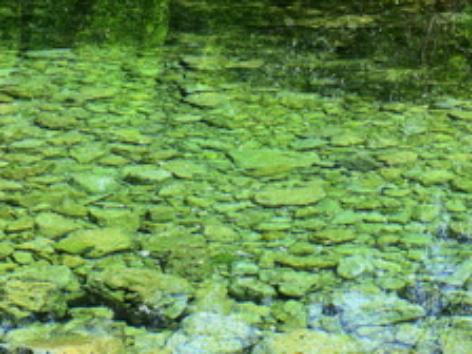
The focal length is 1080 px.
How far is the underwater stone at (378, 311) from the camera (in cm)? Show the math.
Opposite edges: (338, 319), (422, 307)
True size ≈ 32.4 cm
Size in the image = √((422 - 338)² + (319 - 307)²) = 85 px
Distance = focal length · true size / size in the image = 1080 · 32.4 / 85 = 411.7 cm
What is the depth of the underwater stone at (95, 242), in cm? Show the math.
Opposite edges: (56, 247), (134, 239)
True size ≈ 33.6 cm
Size in the image = √((134 - 56)² + (247 - 239)²) = 78 px
Distance = focal length · true size / size in the image = 1080 · 33.6 / 78 = 465.2 cm
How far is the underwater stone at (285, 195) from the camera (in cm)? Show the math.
Opposite edges: (253, 198), (325, 194)
True size ≈ 34.9 cm
Size in the image = √((325 - 253)² + (198 - 194)²) = 72 px
Distance = focal length · true size / size in the image = 1080 · 34.9 / 72 = 523.5 cm
